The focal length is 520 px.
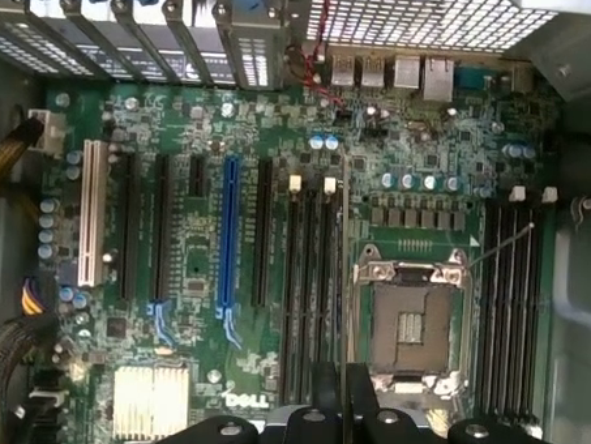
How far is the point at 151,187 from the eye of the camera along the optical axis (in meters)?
0.316

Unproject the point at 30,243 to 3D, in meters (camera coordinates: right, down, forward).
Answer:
(-0.159, 0.013, 0.309)

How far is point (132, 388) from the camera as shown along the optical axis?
12.36 inches

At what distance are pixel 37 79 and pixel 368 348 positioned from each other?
0.260m

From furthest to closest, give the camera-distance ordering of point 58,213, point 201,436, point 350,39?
1. point 58,213
2. point 350,39
3. point 201,436

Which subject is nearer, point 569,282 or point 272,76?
point 272,76

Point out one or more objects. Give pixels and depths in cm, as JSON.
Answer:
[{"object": "motherboard", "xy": [191, 261], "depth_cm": 31.8}]

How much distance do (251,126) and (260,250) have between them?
0.252 feet

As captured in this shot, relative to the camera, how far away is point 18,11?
205 mm

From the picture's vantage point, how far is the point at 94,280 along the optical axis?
302 mm

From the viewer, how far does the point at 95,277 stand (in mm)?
304

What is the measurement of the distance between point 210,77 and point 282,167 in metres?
0.068

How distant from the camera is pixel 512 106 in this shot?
32.3 centimetres

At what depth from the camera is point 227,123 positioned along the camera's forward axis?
0.318 meters

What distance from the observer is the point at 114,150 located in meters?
0.307

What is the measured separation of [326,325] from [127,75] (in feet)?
0.629

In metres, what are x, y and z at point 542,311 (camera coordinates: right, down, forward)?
(0.157, 0.057, 0.324)

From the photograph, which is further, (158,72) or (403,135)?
(403,135)
